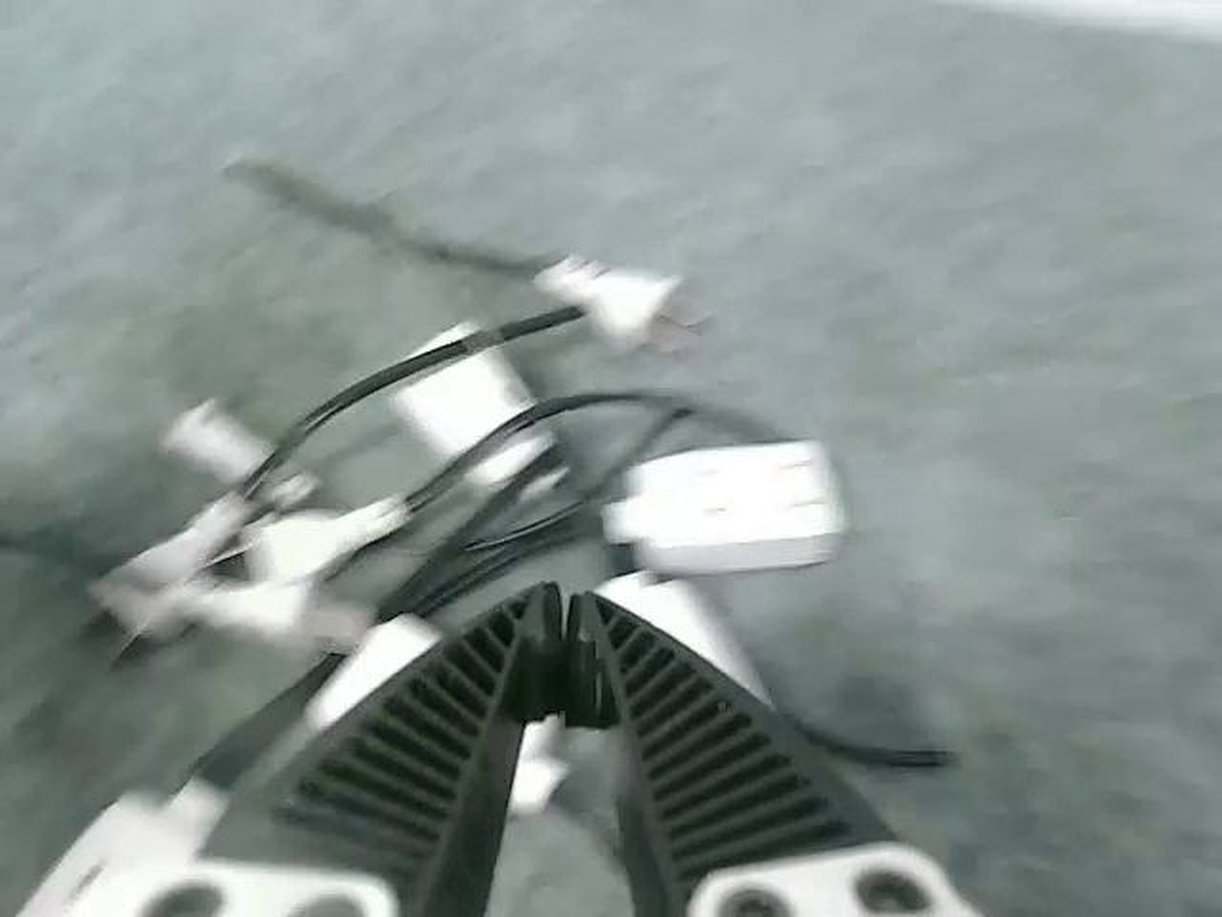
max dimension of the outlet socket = 69 mm
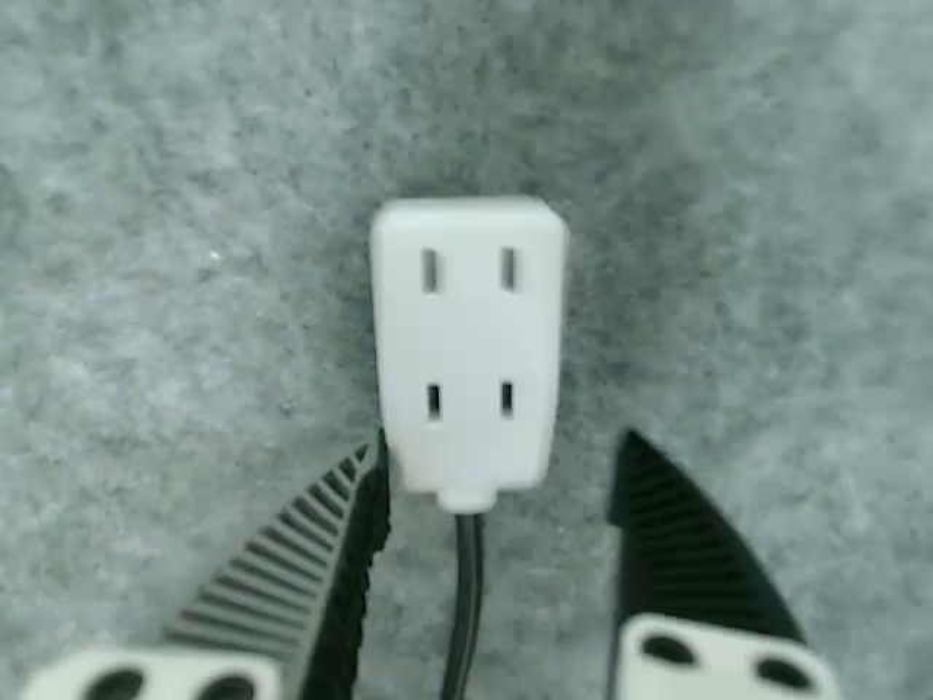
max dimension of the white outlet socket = 57 mm
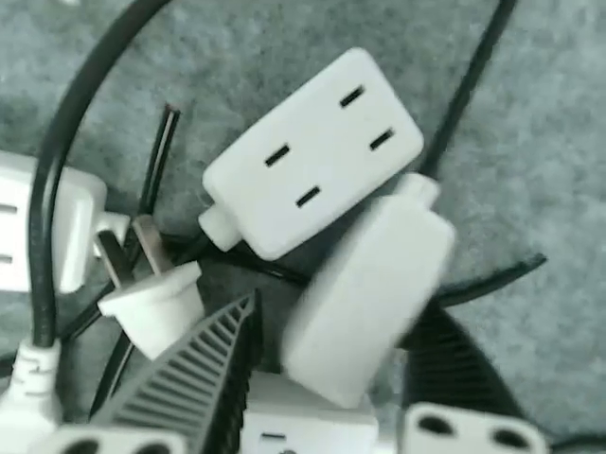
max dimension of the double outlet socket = 57 mm
